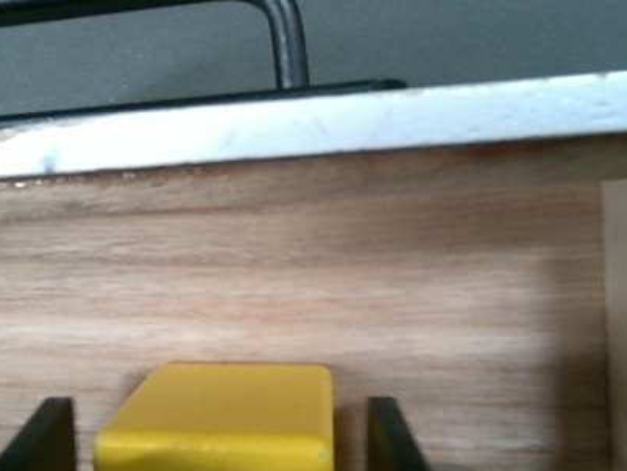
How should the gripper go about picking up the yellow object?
Keep one finger on each side of it, close gently until both touch its sides, then lift it straight up clear of the pale edge.

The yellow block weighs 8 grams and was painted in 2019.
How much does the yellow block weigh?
8 grams

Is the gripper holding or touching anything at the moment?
It doesn't look like it's gripping anything yet, though its two dark fingers are on either side of a yellow block.

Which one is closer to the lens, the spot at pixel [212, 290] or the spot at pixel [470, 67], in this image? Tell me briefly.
Should be the spot at pixel [212, 290].

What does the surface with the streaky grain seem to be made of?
It seems to be made of wood, or something with a wood-grain finish.

